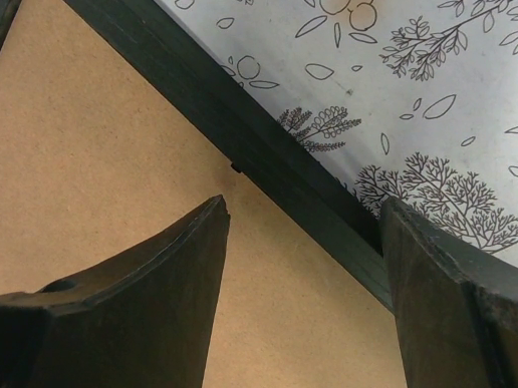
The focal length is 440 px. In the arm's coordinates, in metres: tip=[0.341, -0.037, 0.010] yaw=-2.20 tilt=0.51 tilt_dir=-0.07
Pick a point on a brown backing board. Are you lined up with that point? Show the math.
Brown backing board: pixel (83, 165)
Where the gripper would land: (305, 202)
Error right in the picture ≈ -0.095 m
Error up in the picture ≈ 0.001 m
Picture right, in the arm's axes = (cos(yaw), sin(yaw)) = (cos(-2.20), sin(-2.20)) = (-0.589, -0.808)
Picture up, in the arm's axes = (-sin(yaw), cos(yaw)) = (0.808, -0.589)
Move = error right × picture right + error up × picture up = -0.095 × (-0.589, -0.808) + 0.001 × (0.808, -0.589) = (0.057, 0.076) m
Goal = tip + move = (0.341, -0.037) + (0.057, 0.076) = (0.398, 0.039) m
Length of the move = √(0.057² + 0.076²) = 0.095 m
Lined up (within 0.02 m)? 0.095 ≥ 0.02, so no
